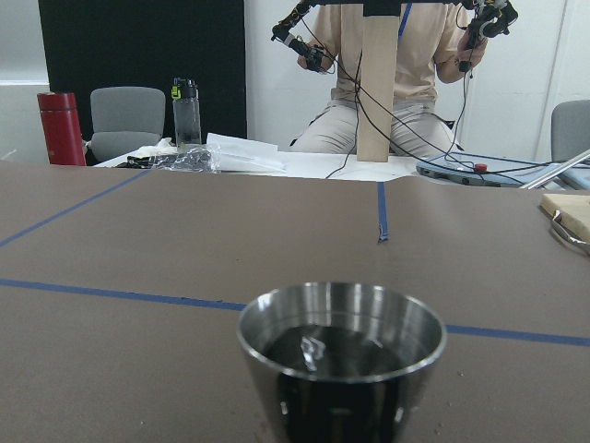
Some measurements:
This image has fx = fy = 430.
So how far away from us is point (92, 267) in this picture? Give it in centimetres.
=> 41.0 cm
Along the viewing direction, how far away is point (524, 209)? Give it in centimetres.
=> 56.9 cm
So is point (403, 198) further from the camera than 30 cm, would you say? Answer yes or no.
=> yes
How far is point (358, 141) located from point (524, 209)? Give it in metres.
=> 0.745 m
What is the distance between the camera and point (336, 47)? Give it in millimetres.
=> 1698 mm
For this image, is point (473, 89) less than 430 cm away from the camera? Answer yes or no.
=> yes
